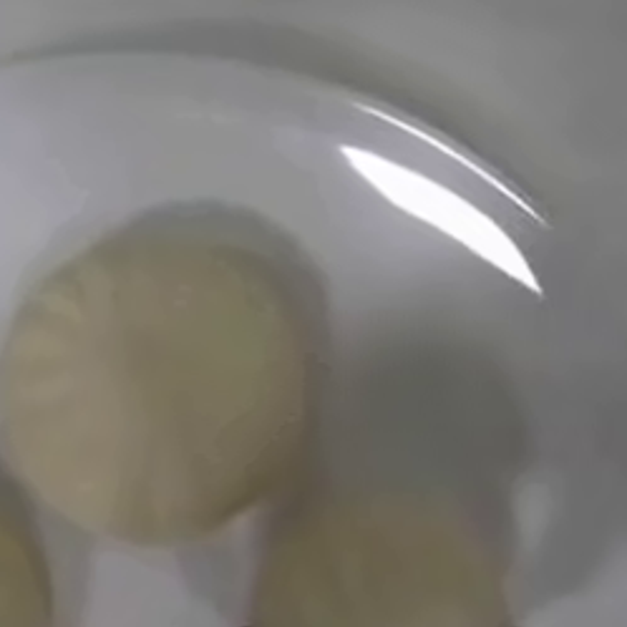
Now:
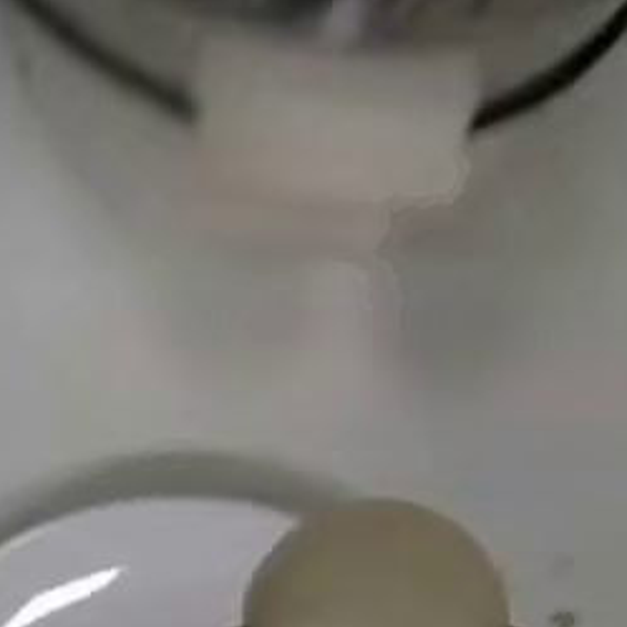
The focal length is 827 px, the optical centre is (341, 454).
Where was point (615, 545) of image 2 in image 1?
out of view
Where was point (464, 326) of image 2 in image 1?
out of view
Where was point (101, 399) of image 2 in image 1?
out of view
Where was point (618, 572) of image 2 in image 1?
out of view
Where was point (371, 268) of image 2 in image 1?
out of view
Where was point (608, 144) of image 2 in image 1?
out of view
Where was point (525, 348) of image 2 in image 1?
out of view
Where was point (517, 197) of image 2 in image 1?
out of view
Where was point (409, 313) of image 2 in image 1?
out of view
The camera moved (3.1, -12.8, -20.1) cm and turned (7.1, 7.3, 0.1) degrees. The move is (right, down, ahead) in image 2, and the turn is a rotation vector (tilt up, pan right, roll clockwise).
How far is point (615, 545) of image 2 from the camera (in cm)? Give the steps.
Match in image 1: out of view, so can't triangulate
Estimated depth ≈ 50.1 cm
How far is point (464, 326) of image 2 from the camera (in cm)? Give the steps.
Match in image 1: out of view, so can't triangulate
Estimated depth ≈ 49.8 cm
